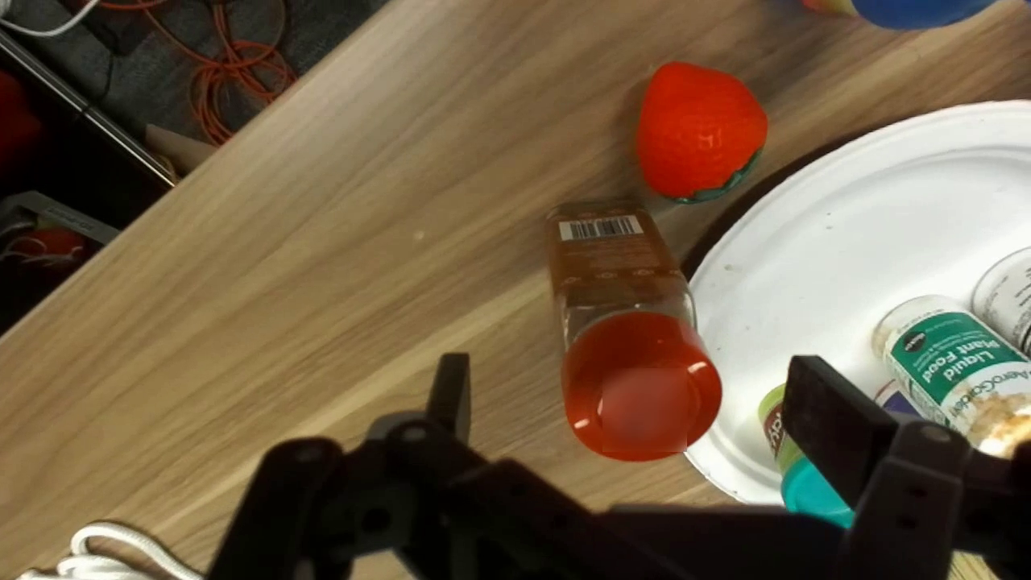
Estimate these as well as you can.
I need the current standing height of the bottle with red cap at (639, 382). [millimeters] 109
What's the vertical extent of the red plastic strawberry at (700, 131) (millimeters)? 42
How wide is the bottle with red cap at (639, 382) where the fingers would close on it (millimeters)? 38
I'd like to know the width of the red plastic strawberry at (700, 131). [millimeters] 42
